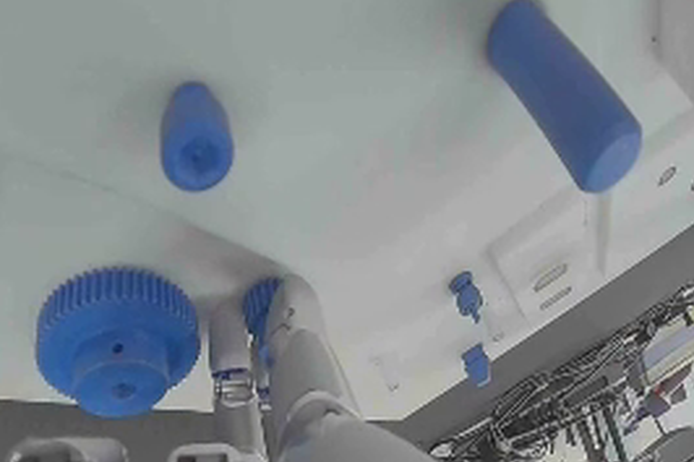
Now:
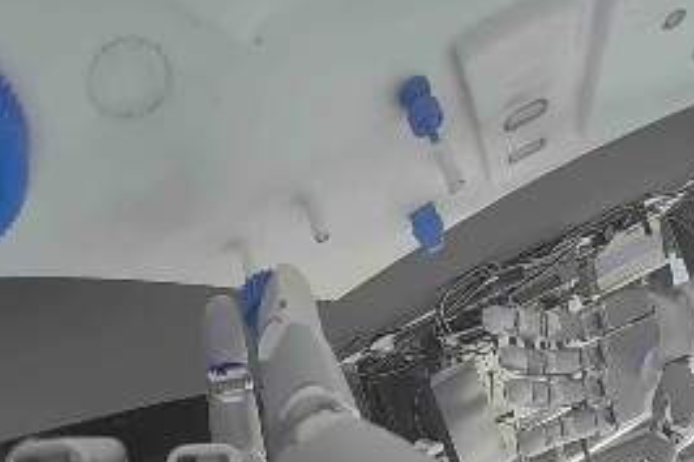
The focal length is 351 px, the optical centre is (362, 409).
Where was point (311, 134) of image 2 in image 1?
[385, 318]
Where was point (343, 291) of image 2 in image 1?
[406, 412]
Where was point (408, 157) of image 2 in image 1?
[457, 322]
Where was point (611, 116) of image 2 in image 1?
[628, 252]
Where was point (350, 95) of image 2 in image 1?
[413, 291]
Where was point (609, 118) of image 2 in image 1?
[626, 254]
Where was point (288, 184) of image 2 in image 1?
[366, 350]
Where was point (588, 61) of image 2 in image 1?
[597, 226]
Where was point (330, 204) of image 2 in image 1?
[397, 358]
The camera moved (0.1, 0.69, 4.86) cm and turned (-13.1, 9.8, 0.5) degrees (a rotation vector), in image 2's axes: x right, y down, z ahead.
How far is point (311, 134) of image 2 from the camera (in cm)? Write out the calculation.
Same point in image 1: (385, 318)
Lens distortion: too large to triangulate
Depth by eye ≈ 12.0 cm
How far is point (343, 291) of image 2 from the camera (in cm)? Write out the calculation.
Same point in image 1: (406, 412)
Lens distortion: too large to triangulate
Depth by eye ≈ 30.4 cm
